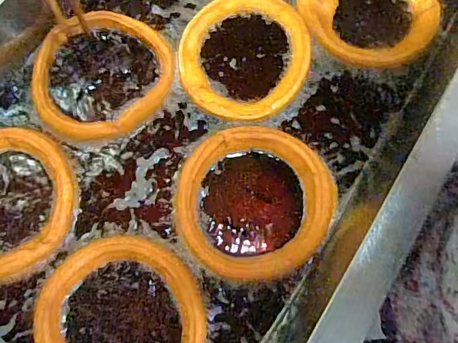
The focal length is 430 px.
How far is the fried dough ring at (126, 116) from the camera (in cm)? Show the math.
Edges: (31, 78), (174, 77)
Physical size ≈ 19.4 cm
Size in the image = sqrt((174 - 31)^2 + (78 - 77)^2) = 143 px
Distance = focal length * physical size / size in the image = 430 * 19.4 / 143 = 58.3 cm
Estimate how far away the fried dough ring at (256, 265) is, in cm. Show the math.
Edges: (173, 203), (337, 203)
Physical size ≈ 19.8 cm
Size in the image = 337 - 173 = 164 px
Distance = focal length * physical size / size in the image = 430 * 19.8 / 164 = 51.9 cm
